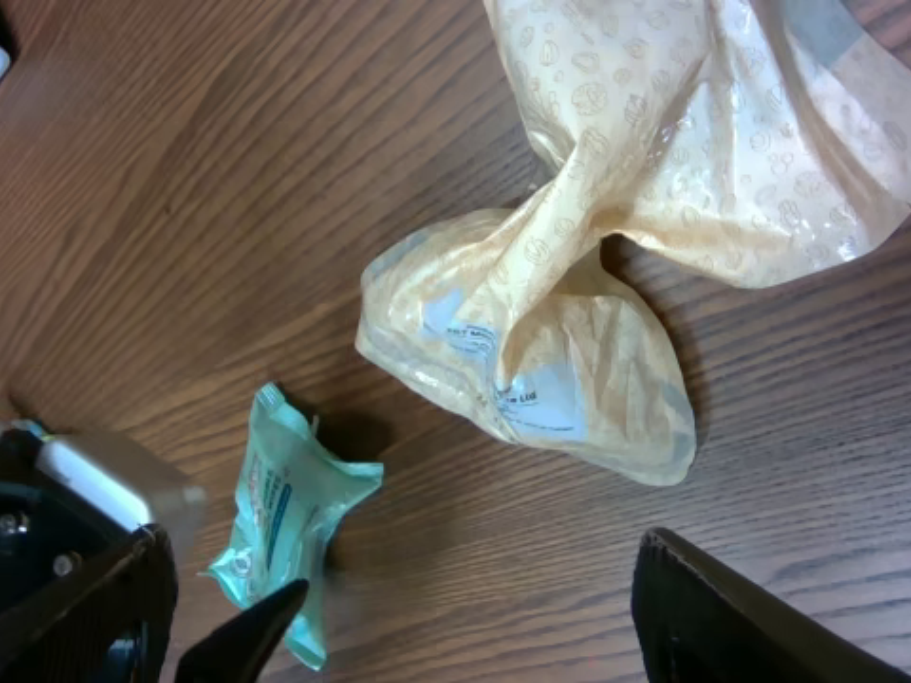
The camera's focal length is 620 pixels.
How far are the fingers' ends from the cream plastic packet @ x=744, y=141 (inches)? A rough figure will do. -> Around 6 in to the cream plastic packet @ x=744, y=141.
Is the green packet @ x=302, y=486 found on the right side of the jaws from the camera's view? Reply YES or NO. -> NO
What's the approach distance from the fingertips to the green packet @ x=302, y=486 (inches)? A rough figure will do. -> Still 6 in.
